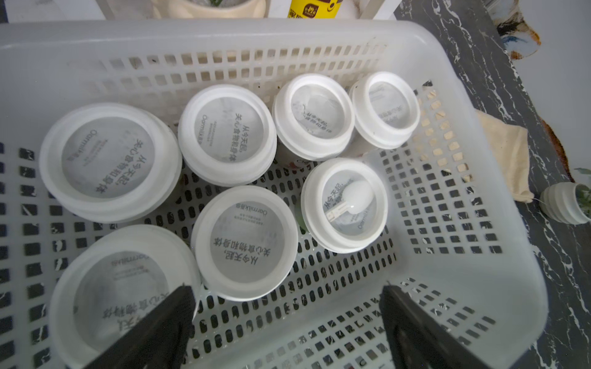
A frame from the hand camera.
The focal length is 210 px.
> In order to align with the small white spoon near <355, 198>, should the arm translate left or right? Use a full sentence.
To grasp the small white spoon near <355, 198>, the jaws have to slide right.
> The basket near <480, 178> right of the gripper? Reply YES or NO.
YES
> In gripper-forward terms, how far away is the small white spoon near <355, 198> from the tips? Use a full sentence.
The forward offset of the small white spoon near <355, 198> from the gripper's fingertips along the approach axis is 8.0cm.
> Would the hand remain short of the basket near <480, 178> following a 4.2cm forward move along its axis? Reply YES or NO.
YES
